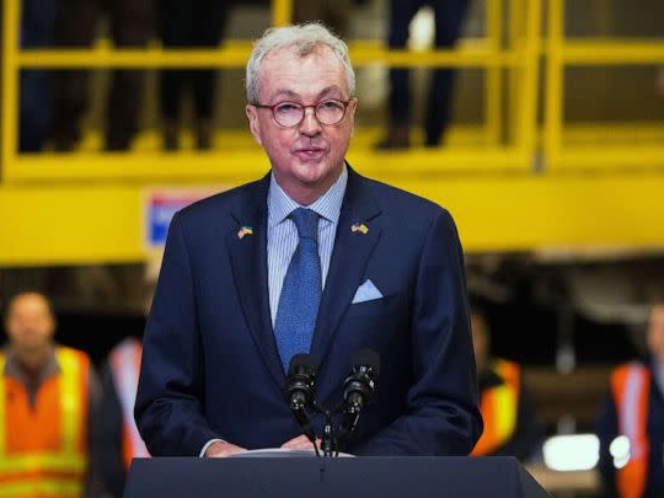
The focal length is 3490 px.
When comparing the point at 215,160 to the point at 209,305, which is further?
the point at 215,160

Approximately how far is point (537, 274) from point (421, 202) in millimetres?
29606

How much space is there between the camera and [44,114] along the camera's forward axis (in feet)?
62.5

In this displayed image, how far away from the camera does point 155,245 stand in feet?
57.9

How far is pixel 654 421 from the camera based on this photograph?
1656 cm

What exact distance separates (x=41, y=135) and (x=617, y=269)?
20273mm

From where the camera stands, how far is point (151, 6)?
19577 millimetres

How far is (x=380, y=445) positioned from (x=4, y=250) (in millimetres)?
10505

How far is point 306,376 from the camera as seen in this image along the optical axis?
6344 mm

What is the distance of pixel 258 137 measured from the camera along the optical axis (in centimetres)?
729

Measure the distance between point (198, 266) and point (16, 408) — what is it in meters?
9.54

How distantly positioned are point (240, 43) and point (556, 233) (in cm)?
1296

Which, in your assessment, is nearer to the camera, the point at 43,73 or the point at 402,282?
the point at 402,282

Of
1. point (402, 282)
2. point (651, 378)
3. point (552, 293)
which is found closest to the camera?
point (402, 282)

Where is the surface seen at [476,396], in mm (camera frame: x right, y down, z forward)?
(305, 311, 7356)

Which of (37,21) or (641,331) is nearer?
(37,21)

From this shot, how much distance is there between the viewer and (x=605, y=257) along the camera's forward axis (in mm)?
38877

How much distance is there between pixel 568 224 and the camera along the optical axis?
18.2 meters

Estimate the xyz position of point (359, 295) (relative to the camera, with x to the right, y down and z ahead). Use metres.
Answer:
(0.06, 0.10, 7.16)

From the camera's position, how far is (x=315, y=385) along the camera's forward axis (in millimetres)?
6656

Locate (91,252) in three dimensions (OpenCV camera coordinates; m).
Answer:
(-1.20, 0.02, 17.47)

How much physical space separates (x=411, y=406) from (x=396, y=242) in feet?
1.13

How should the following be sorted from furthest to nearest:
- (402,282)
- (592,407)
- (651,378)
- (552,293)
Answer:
(552,293)
(592,407)
(651,378)
(402,282)
